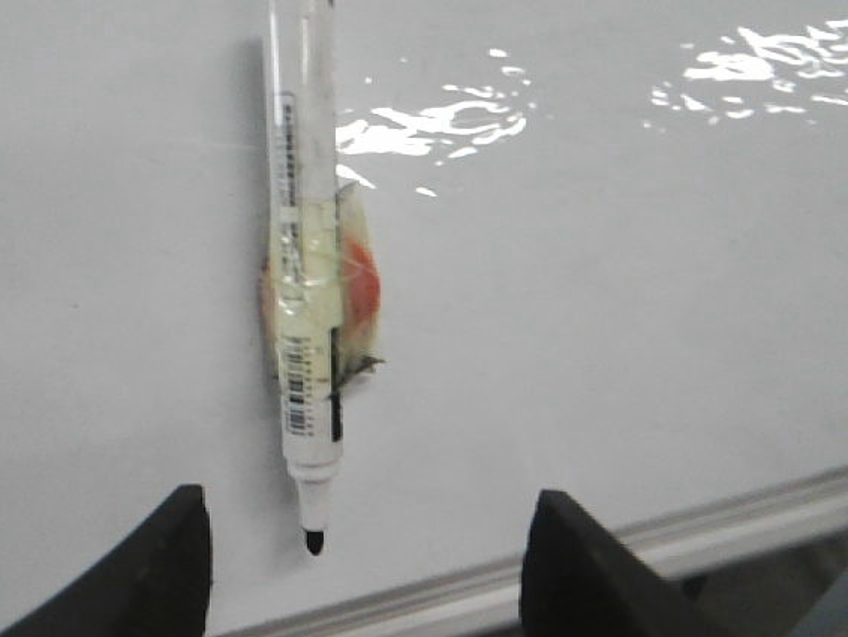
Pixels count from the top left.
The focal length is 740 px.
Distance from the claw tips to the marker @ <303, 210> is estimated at 78 millimetres.
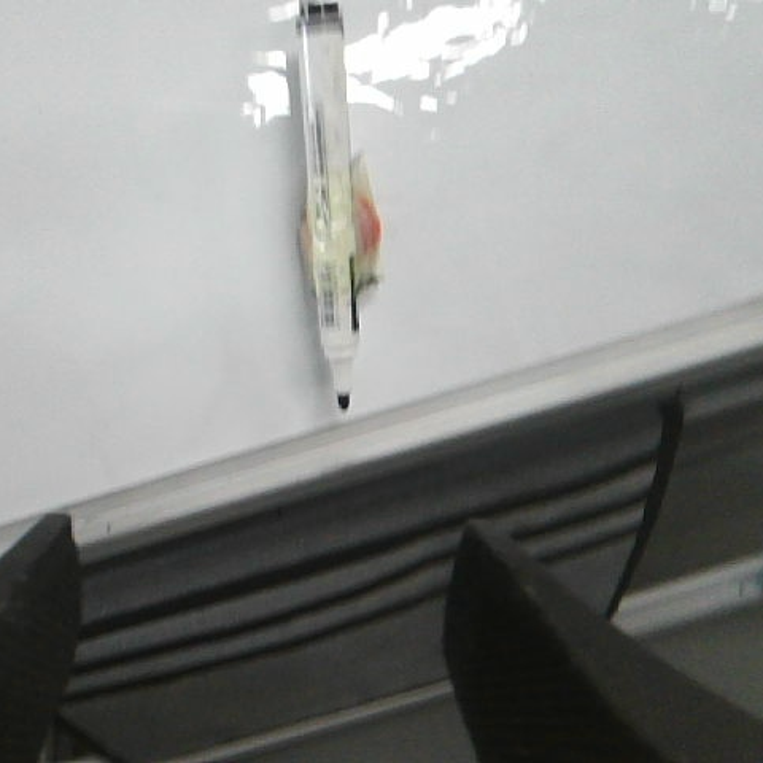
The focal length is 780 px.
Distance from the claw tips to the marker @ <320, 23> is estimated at 199 millimetres.
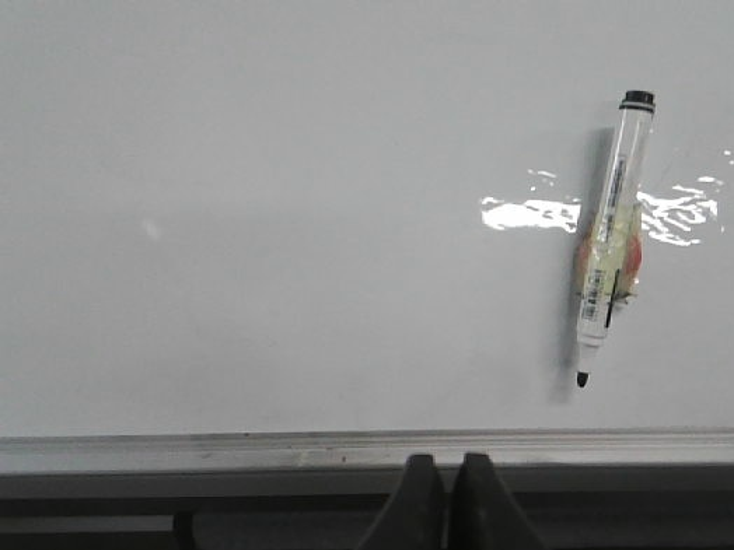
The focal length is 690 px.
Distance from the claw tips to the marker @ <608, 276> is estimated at 214 millimetres.
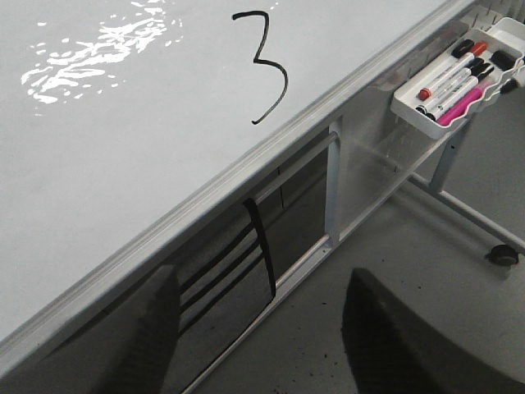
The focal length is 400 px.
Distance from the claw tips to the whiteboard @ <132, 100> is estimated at 204 millimetres.
